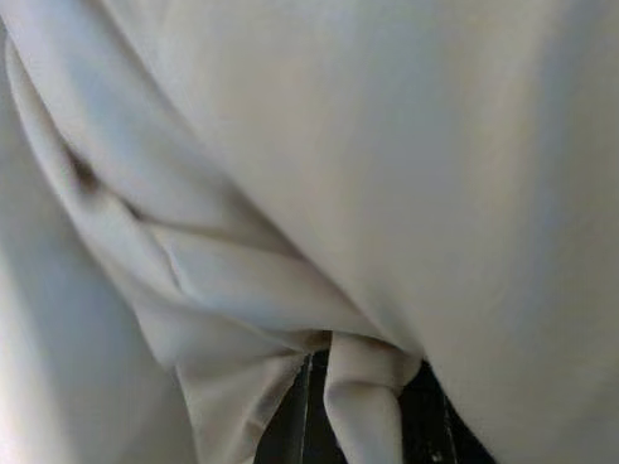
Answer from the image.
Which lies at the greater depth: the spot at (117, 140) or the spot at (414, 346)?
My answer is the spot at (117, 140).
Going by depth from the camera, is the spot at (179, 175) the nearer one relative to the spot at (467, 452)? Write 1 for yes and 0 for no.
0
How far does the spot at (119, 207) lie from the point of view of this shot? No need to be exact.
Roughly 4 inches from the viewpoint.
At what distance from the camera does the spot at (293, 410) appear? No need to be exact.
Close to 3 inches.
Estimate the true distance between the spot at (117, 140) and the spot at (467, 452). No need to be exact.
roughly 3 inches
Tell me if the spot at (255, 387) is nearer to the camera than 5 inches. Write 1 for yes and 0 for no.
1
